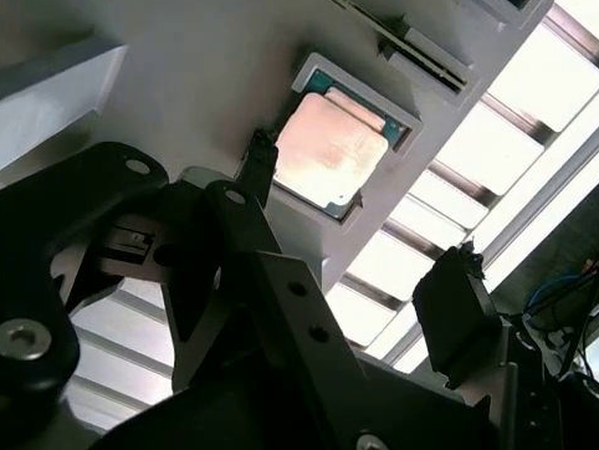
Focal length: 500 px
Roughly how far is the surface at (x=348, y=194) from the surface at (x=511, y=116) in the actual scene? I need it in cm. 8.5
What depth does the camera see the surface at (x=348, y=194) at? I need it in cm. 22.7
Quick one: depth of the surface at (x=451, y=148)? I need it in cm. 23.6
